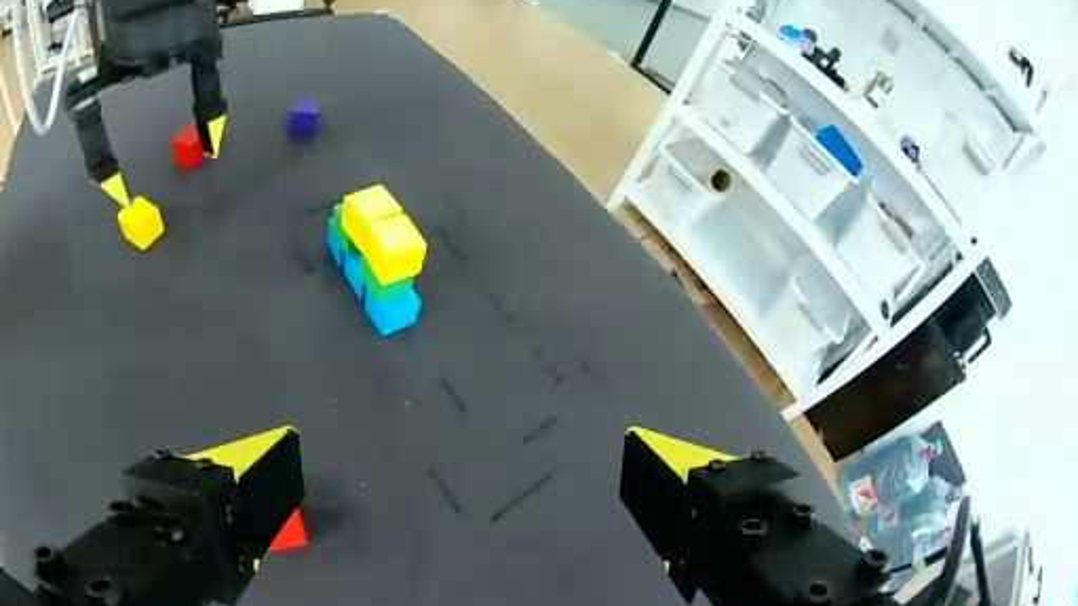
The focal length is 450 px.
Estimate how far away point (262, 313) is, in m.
0.316
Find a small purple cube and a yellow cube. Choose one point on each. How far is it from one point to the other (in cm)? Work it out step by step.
Small purple cube: pixel (306, 125), depth ~ 45.1 cm
Yellow cube: pixel (395, 256), depth ~ 27.7 cm
Gap across the image ~ 20.7 cm
Depth gap = 45.1 - 27.7 = 17.4 cm
Straight-line distance = sqrt(gap across the image**2 + depth gap**2) = sqrt(20.7**2 + 17.4**2) = 27.0 cm
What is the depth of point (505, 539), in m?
0.262
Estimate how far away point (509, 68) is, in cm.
247.8
